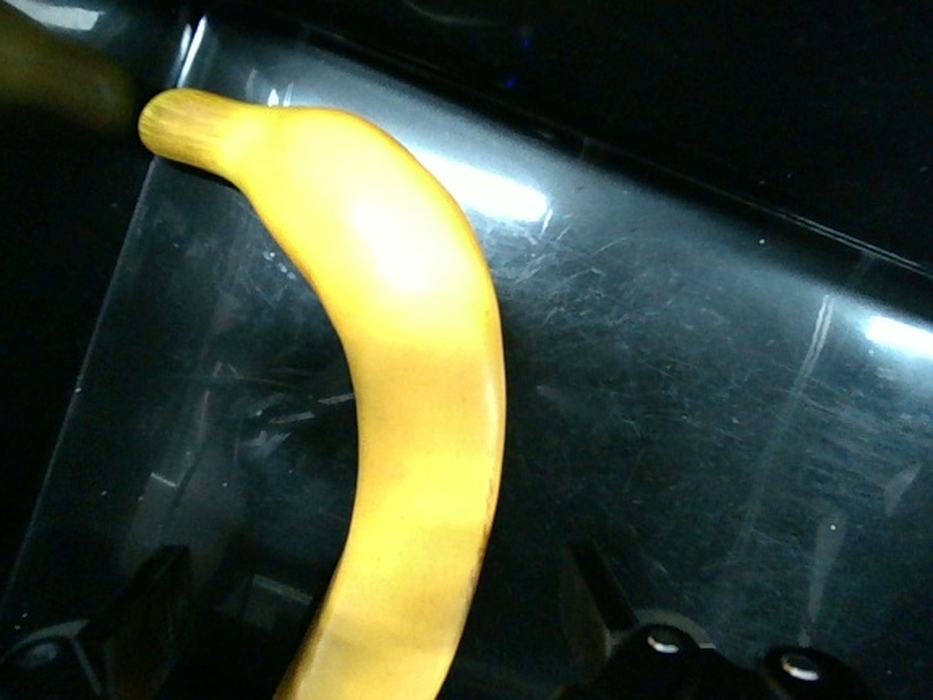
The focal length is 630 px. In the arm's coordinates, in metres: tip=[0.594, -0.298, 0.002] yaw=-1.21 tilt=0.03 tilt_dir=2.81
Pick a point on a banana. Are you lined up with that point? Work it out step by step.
Banana: at (415, 409)
Spot straight below the gripper: (380, 555)
Gap right in the picture: about 0.011 m
Gap up in the picture: about 0.046 m
Picture right, in the arm's axes = (cos(yaw), sin(yaw)) = (cos(-1.21), sin(-1.21)) = (0.353, -0.936)
Picture up, in the arm's axes = (-sin(yaw), cos(yaw)) = (0.936, 0.353)
Move = gap right * picture right + gap up * picture up = 0.011 * (0.353, -0.936) + 0.046 * (0.936, 0.353) = (0.047, 0.006) m
New position = tip + move = (0.594, -0.298) + (0.047, 0.006) = (0.641, -0.292) m
Length of the move = sqrt(0.047^2 + 0.006^2) = 0.047 m
Lined up (within 0.02 m)? 0.047 >= 0.02, so no
